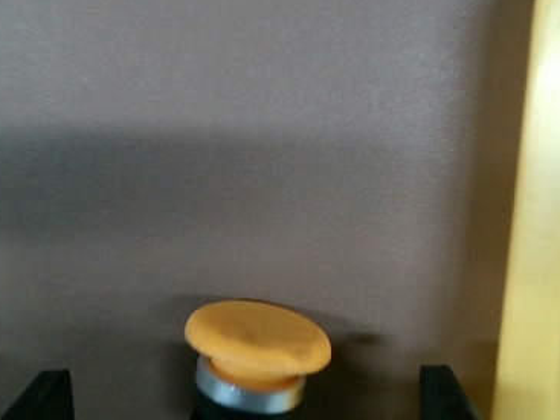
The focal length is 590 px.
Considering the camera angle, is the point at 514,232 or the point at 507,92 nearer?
the point at 514,232

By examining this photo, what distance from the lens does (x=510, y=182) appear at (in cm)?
16.3

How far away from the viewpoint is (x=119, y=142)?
0.171 metres

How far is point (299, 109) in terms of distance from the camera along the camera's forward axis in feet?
0.543

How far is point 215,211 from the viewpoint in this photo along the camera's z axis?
0.171 metres

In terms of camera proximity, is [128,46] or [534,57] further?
[128,46]

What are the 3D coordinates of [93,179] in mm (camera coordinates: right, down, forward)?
(-54, -9, 173)

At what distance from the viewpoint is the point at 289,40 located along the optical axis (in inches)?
6.43

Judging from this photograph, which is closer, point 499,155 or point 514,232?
point 514,232

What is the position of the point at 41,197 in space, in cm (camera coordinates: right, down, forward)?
(-7.0, -0.4, 17.5)

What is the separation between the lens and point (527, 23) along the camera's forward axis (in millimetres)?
157

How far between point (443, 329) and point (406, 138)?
55 mm

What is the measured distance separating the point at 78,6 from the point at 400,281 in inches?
4.78

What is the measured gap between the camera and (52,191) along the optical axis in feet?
0.572

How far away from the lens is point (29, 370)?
0.182 meters

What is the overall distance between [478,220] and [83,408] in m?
0.129

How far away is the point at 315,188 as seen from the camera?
0.551 feet

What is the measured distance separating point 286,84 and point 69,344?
10.0 centimetres

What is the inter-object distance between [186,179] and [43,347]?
0.067m

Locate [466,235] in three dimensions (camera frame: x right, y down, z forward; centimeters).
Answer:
(5.2, 0.7, 16.5)

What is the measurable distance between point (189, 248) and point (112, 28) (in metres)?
0.067
